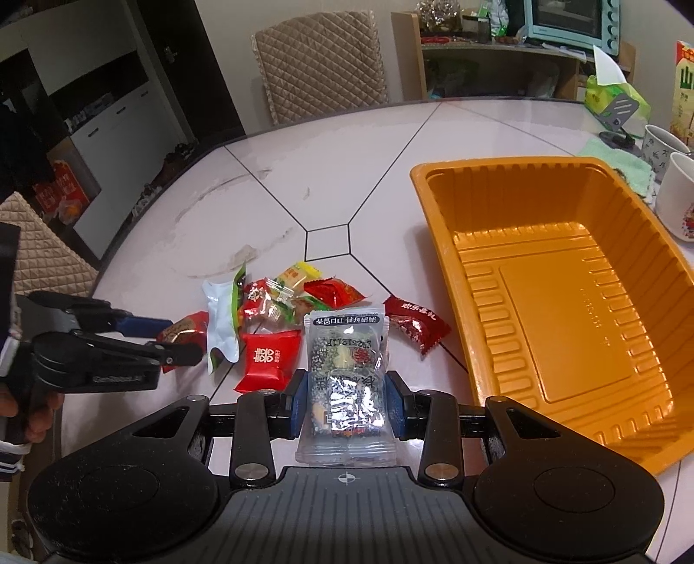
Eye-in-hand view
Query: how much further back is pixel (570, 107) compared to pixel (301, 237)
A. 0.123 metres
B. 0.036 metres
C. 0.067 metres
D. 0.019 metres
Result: A
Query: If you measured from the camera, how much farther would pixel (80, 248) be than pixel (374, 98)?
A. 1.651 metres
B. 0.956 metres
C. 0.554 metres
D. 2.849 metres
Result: C
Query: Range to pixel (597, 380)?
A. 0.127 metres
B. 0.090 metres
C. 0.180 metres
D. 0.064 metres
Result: C
